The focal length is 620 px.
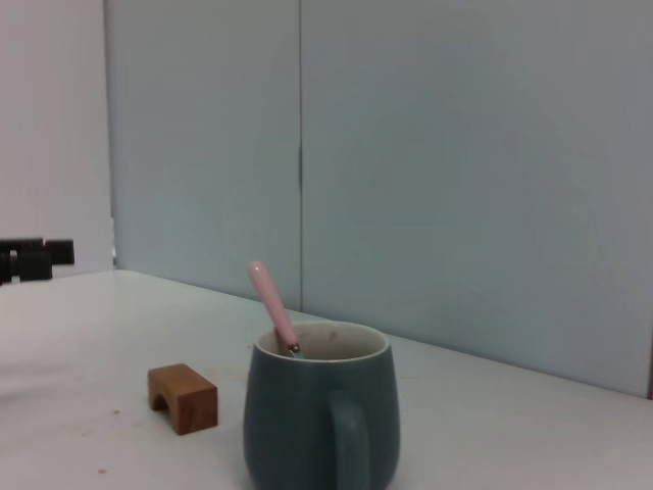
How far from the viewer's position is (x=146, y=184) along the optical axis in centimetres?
90.9

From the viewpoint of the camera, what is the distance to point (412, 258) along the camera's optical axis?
25.01 inches

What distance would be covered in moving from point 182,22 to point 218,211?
247 mm

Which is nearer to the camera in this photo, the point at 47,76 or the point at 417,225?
the point at 417,225

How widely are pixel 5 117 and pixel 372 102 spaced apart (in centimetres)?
51.4

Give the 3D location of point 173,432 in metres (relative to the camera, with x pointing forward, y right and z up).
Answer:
(0.435, -0.112, -0.130)

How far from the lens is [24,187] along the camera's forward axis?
0.863 metres

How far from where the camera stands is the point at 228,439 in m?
0.424

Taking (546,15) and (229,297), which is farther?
(229,297)

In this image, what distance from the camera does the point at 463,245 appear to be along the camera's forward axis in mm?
595

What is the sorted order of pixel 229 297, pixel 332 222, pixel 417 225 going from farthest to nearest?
pixel 229 297
pixel 332 222
pixel 417 225

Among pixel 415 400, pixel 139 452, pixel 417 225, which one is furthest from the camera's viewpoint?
pixel 417 225

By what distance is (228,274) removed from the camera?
0.829 metres

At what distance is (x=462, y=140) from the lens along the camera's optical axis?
0.578 m

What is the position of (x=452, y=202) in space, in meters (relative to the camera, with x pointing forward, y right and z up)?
(0.595, 0.115, 0.042)

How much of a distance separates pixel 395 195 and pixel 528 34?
0.196 metres

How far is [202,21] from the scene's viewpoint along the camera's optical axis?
780 millimetres

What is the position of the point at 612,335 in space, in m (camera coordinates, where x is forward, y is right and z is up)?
(0.519, 0.232, -0.074)

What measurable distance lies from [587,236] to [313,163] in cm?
30.9

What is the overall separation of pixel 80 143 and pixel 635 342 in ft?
2.526

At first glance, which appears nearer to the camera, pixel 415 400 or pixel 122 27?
pixel 415 400

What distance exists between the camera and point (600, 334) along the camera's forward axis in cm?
52.5

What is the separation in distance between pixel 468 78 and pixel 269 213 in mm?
303
